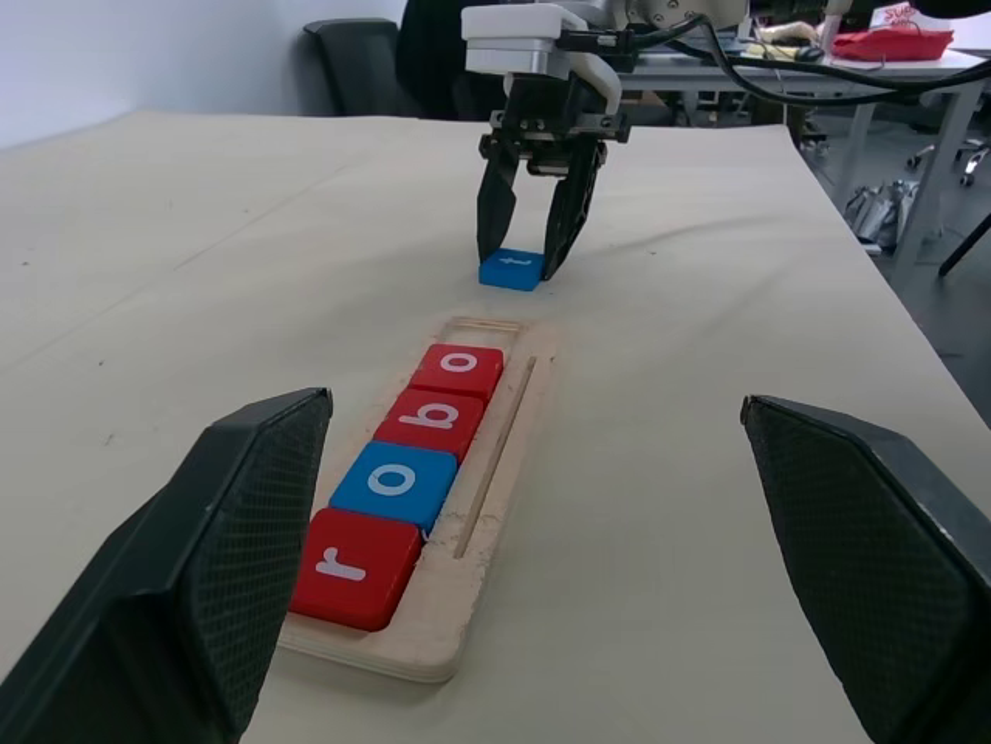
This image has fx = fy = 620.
What's farther from the viewpoint: the blue block near (394,481) or the wooden tray near (418,650)?

The blue block

How broad is the blue block near (394,481)? Report lengths in inches.

1.3 inches

Compute the norm of the vector from the blue block near (394,481) to the wooden tray near (418,650). Report lengths in inches.

2.2 inches

